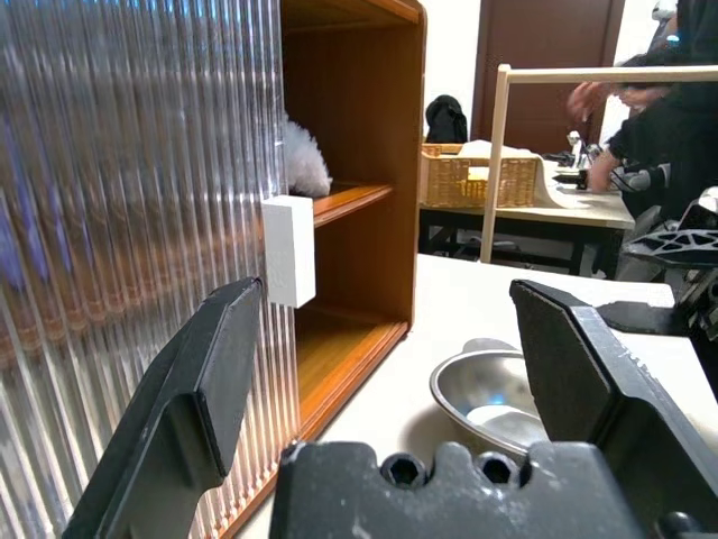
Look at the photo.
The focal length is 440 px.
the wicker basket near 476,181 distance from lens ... 110.6 cm
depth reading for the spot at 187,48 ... 16.7 cm
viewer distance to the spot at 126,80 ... 14.6 cm
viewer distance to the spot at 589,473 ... 6.0 cm
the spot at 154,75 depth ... 15.6 cm
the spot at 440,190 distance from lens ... 114.3 cm
